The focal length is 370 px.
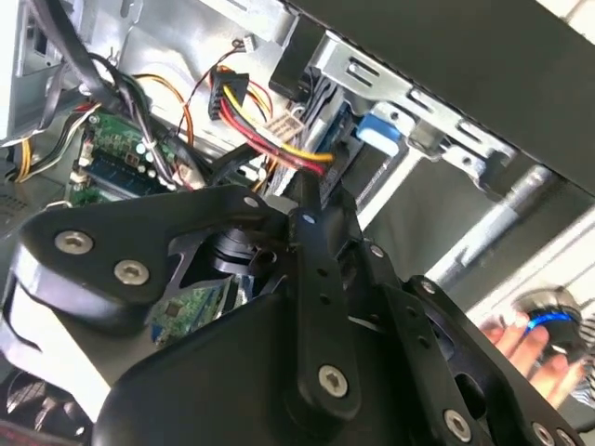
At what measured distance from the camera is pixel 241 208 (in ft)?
0.35

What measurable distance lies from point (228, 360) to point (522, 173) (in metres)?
0.13

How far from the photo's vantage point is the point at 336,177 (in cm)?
15.5

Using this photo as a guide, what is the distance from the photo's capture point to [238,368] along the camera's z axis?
6.5cm

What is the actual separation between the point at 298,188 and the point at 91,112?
0.769ft

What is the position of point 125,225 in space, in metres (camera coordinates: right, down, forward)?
(-0.037, 0.001, 0.079)

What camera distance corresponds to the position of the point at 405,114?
13.9 cm

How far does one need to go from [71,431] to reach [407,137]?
1.189 ft

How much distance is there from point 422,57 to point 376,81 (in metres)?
0.02

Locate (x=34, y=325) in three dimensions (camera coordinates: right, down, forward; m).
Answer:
(-0.048, 0.019, 0.067)

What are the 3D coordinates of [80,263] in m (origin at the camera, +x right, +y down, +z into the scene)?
(-0.039, 0.008, 0.066)

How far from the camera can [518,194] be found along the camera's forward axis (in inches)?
5.70

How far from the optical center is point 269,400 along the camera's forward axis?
0.06 m

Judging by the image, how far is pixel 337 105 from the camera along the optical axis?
155mm

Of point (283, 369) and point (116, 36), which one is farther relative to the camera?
point (116, 36)

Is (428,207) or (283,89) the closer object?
(283,89)

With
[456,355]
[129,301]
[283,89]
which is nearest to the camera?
[129,301]

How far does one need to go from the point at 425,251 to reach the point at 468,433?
16.8 centimetres

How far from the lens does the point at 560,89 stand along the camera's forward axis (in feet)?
0.38

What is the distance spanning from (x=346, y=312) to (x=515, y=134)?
0.09 m

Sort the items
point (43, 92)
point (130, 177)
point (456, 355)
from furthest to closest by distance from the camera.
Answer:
point (130, 177) > point (43, 92) > point (456, 355)

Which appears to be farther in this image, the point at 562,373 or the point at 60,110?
the point at 562,373

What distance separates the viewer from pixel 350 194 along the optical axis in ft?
0.53
